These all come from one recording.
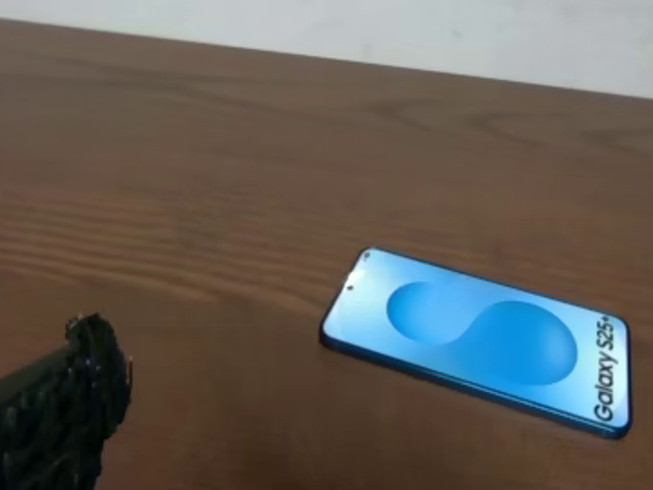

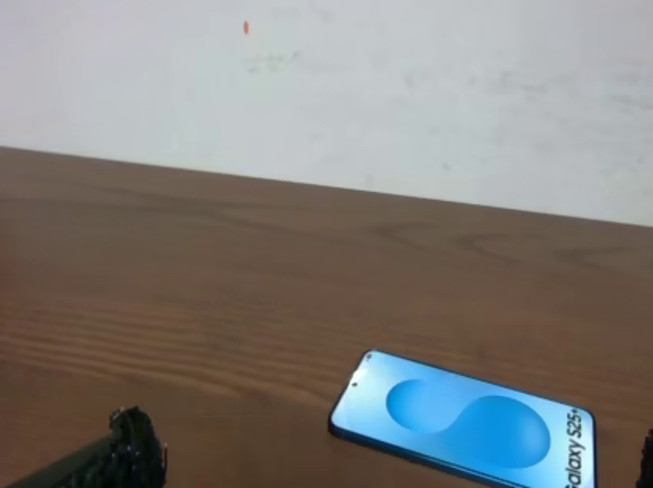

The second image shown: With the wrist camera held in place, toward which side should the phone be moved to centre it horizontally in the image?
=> left
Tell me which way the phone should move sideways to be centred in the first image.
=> left
